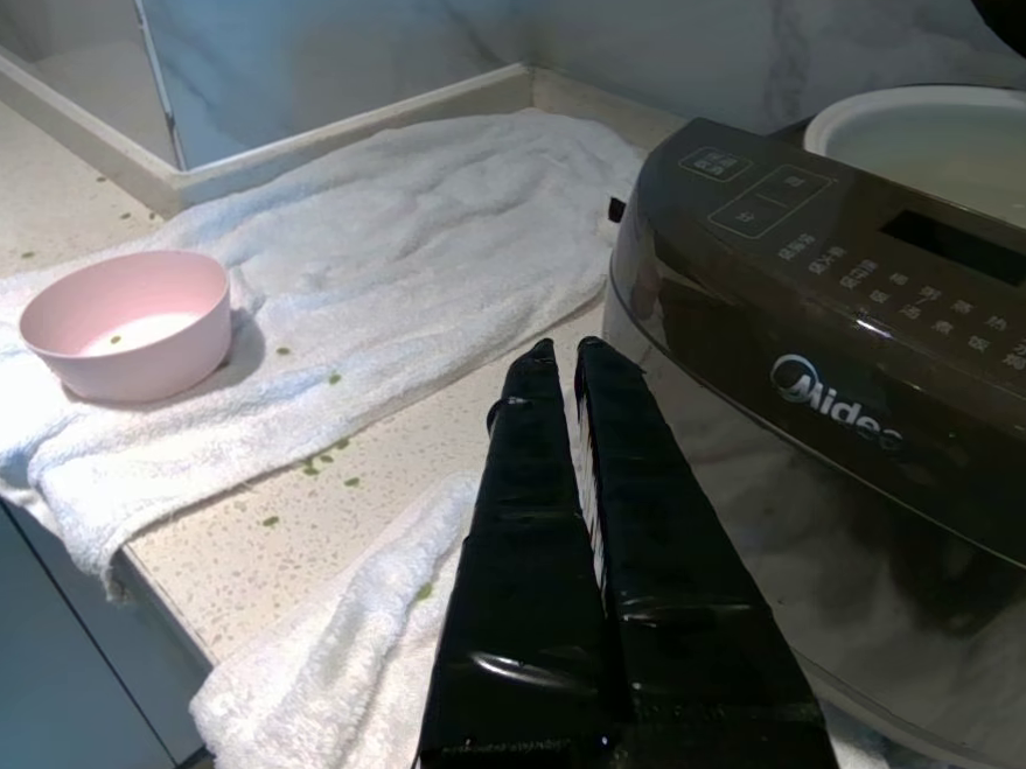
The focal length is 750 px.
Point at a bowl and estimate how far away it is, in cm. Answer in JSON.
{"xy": [124, 327], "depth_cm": 49.2}
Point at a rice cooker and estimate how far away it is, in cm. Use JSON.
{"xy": [933, 309], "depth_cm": 20.5}
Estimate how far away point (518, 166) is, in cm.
67.8
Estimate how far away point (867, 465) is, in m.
0.210
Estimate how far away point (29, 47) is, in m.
0.681
